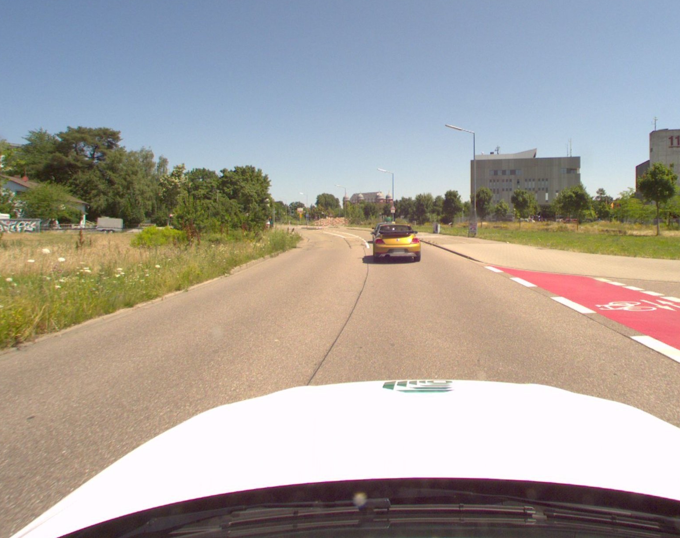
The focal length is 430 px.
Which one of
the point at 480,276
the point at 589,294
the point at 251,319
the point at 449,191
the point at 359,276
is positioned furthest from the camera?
the point at 449,191

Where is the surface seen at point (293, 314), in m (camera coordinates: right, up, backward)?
(-0.71, -0.74, -7.67)

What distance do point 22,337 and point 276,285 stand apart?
552 cm

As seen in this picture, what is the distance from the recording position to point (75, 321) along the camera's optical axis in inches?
303

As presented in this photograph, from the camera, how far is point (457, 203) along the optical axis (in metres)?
75.6

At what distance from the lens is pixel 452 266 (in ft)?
46.5

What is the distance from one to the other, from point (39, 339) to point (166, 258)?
7385 mm

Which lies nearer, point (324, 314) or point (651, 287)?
point (324, 314)

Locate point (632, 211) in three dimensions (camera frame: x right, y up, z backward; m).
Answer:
(49.14, 9.13, -64.26)

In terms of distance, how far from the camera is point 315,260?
18.5 metres

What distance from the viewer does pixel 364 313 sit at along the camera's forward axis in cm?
747

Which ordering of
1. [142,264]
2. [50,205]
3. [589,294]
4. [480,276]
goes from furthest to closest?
[50,205] → [142,264] → [480,276] → [589,294]

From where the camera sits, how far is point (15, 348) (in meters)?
6.54

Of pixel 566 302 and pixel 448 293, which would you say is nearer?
pixel 566 302

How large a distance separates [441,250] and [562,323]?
51.9 ft

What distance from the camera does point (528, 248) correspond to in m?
18.9

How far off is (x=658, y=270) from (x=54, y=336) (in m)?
13.5

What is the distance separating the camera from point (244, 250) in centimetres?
1813

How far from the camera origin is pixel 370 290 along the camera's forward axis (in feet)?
32.7

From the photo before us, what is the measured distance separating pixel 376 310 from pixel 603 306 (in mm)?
3942

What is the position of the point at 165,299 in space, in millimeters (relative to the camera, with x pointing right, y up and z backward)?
(-3600, -591, -10053)

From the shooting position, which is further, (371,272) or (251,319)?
(371,272)

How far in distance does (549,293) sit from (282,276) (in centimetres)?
774
